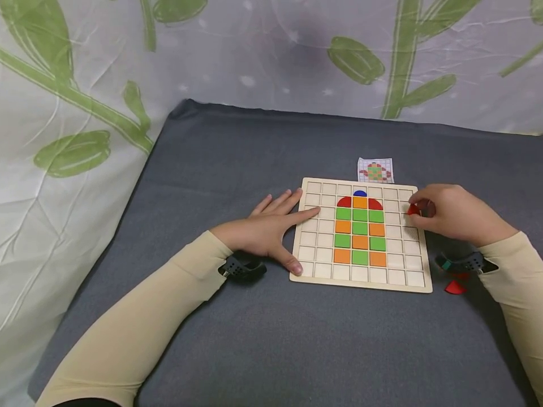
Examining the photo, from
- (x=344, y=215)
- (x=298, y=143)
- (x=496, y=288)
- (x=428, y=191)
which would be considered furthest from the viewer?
(x=298, y=143)

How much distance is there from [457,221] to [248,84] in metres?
0.472

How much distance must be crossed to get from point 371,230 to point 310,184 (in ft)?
0.495

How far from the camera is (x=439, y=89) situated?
49.5cm

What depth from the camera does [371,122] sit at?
602mm

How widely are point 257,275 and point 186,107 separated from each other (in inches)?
18.44

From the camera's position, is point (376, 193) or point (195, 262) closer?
point (195, 262)

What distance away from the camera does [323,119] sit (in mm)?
623

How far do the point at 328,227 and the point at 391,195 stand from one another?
0.473 feet

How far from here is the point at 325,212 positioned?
1.602ft

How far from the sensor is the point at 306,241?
1.513 ft

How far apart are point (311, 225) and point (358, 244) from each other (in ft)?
0.291

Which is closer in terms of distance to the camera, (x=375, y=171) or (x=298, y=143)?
(x=375, y=171)

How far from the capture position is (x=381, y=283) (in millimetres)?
411

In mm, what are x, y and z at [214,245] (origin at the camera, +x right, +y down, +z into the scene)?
(-76, 63, 388)

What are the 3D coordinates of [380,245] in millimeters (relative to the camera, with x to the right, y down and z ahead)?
(182, 79, 442)

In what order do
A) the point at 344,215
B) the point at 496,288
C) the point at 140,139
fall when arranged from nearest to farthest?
the point at 496,288 < the point at 344,215 < the point at 140,139

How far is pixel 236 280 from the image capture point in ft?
1.441

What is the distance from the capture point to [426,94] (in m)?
0.509

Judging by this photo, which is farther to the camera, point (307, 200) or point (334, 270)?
point (307, 200)

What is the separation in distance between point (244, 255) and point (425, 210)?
0.324m

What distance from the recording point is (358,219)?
475 millimetres

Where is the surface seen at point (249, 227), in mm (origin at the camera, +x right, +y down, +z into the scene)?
(-32, 39, 416)
